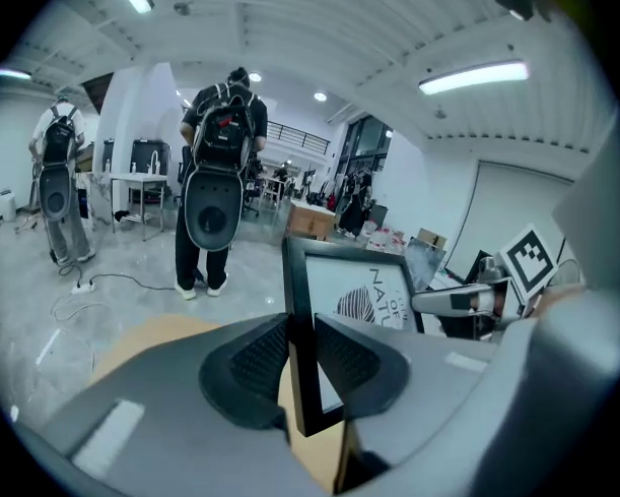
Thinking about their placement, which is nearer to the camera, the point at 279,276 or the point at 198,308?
the point at 198,308

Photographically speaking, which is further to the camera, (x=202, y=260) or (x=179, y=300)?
(x=202, y=260)

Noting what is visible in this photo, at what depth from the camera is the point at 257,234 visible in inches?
92.80

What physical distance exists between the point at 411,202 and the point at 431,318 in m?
2.478

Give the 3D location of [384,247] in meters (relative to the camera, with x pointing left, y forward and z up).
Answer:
(-1.437, 2.805, 0.013)

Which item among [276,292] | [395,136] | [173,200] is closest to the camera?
[276,292]

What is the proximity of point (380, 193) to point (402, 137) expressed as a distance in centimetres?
165.2

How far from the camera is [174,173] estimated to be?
2.227 meters

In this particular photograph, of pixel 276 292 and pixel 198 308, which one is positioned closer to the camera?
pixel 198 308

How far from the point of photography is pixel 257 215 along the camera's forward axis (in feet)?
8.929

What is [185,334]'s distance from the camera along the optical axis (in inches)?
15.92

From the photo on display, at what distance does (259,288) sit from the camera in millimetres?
1438

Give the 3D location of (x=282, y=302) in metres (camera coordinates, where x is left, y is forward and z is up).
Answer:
(0.251, 1.359, -0.499)

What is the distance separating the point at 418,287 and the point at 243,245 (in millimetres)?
2999

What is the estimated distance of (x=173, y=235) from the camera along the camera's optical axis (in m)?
1.769

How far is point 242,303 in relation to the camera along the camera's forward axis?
1.195m

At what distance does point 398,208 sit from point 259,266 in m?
3.386

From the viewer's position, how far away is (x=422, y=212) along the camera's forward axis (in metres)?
2.782

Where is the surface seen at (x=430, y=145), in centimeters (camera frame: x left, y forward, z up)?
(-267.0, 244.0, 221.3)

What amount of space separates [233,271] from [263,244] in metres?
0.914

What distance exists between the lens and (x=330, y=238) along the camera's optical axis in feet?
9.449

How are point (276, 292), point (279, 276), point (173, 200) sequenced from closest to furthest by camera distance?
point (276, 292) < point (279, 276) < point (173, 200)

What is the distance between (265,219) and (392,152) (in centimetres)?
381.2
